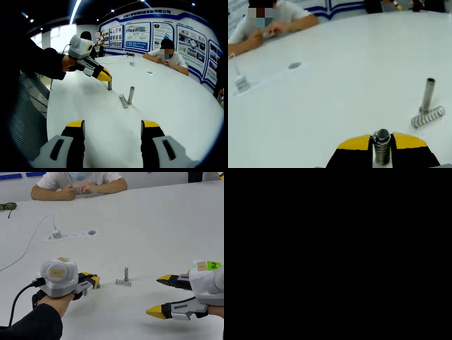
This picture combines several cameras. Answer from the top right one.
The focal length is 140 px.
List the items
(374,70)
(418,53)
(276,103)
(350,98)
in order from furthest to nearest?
(418,53) → (374,70) → (276,103) → (350,98)

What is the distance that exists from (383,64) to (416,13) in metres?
1.05

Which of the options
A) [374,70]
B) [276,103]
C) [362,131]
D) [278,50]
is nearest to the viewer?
[362,131]

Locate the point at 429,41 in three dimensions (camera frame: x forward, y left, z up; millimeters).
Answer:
(404, -316, 153)

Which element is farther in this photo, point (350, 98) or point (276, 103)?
point (276, 103)

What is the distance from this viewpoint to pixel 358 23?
0.77 meters

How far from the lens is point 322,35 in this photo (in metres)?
0.63

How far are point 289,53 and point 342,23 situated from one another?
1.602ft

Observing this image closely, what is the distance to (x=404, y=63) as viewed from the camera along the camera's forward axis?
0.994ft

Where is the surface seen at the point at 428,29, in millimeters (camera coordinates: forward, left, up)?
(536, -419, 267)

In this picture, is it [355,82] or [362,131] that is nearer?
[362,131]

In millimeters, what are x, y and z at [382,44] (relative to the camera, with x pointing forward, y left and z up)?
(420, -135, 126)

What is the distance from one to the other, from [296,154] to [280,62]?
1.114 ft

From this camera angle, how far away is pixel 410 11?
1.15 meters

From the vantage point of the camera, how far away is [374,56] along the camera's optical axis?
0.36 metres

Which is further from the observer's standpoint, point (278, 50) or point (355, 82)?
point (278, 50)

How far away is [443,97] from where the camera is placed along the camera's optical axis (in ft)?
0.61

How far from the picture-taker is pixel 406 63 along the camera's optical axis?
302mm

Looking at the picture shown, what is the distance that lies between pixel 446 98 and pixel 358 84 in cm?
16.6

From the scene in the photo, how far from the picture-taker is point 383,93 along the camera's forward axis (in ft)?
0.77

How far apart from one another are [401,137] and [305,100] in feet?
0.65

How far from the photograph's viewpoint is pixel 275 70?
0.39 m

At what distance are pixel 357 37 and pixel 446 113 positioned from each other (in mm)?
435
